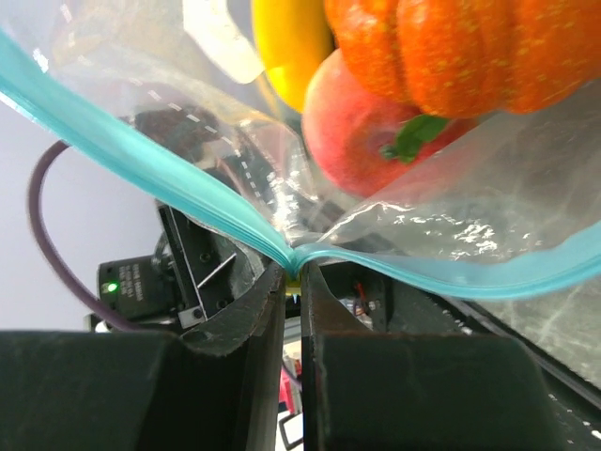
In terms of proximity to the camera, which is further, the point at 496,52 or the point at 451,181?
the point at 451,181

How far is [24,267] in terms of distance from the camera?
2.175ft

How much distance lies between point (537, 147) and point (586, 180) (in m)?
0.030

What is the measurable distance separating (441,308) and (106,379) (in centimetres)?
30.1

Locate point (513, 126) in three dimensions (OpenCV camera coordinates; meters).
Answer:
(0.109, -0.051, 0.194)

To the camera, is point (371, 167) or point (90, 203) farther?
point (90, 203)

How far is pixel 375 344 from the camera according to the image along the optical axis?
0.034m

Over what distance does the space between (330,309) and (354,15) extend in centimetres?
8.4

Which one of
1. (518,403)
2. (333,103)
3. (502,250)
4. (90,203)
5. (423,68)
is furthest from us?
(90,203)

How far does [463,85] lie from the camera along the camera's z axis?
0.107 metres

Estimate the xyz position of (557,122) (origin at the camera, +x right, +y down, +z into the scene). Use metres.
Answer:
(0.117, -0.047, 0.171)

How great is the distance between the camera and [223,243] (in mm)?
222

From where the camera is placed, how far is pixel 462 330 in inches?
10.88

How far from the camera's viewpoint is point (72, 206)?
2.134 ft

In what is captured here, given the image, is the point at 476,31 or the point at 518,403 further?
the point at 476,31

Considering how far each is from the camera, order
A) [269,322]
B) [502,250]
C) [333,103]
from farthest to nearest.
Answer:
[502,250] → [333,103] → [269,322]

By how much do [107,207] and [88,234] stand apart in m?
0.062

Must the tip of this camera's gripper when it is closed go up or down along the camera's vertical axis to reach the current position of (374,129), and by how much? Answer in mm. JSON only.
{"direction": "up", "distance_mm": 58}

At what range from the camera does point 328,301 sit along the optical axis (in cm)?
9.9

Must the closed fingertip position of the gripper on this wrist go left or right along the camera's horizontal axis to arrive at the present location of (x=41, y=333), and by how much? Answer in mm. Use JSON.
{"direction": "left", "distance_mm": 20}

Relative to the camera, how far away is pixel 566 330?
18.9cm

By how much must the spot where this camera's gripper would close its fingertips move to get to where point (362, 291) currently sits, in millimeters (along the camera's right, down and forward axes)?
(70, 63, 294)

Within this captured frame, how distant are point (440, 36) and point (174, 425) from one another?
106 mm

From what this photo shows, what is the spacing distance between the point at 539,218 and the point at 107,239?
695mm

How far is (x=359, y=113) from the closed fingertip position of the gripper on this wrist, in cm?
6.8

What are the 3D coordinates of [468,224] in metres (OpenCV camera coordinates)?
(0.102, 0.000, 0.235)

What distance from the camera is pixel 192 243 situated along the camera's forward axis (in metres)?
0.229
